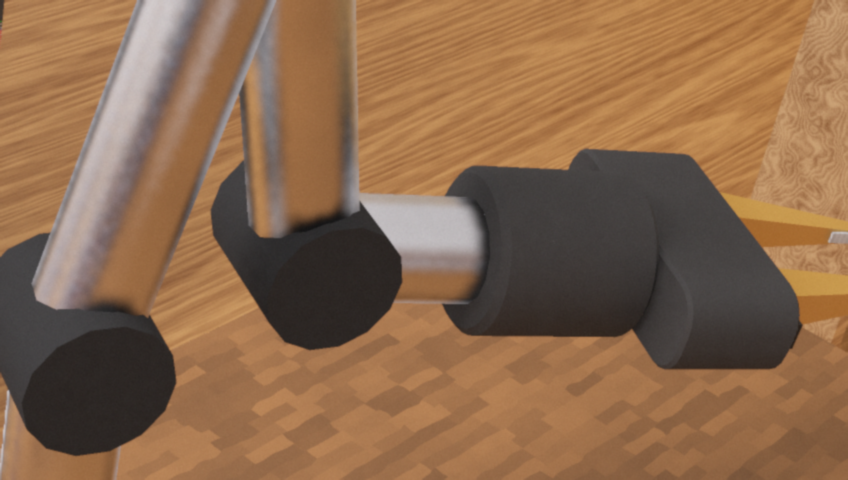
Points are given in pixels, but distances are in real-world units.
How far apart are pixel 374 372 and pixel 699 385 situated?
180 mm

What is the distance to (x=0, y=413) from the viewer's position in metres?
2.21

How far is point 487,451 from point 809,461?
175 millimetres

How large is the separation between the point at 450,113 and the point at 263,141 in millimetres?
2285

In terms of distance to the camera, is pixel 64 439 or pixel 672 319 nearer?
pixel 64 439

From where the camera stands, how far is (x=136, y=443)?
0.96 meters

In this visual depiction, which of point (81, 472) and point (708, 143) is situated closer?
point (81, 472)

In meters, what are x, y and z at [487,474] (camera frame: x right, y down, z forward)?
(0.031, 0.115, 0.988)

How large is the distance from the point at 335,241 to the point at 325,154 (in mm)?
41

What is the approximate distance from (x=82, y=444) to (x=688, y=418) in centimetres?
43.0

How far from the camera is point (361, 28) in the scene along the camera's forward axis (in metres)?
3.19

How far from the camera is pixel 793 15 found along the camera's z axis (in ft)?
11.69

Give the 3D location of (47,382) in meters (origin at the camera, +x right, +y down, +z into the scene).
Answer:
(-0.130, 0.049, 0.696)

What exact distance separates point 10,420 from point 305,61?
0.17 m

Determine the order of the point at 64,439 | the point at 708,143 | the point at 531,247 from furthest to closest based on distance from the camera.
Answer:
1. the point at 708,143
2. the point at 531,247
3. the point at 64,439

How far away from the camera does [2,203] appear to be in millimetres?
2568

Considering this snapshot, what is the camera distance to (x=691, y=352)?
0.81 metres

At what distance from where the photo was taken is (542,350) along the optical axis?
108.8cm

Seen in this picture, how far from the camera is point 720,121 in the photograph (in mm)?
3155

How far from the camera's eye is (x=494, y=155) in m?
2.92

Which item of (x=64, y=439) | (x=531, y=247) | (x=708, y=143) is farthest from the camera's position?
(x=708, y=143)

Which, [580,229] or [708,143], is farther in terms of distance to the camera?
[708,143]

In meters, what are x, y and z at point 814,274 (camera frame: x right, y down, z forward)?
(0.167, 0.015, 0.865)
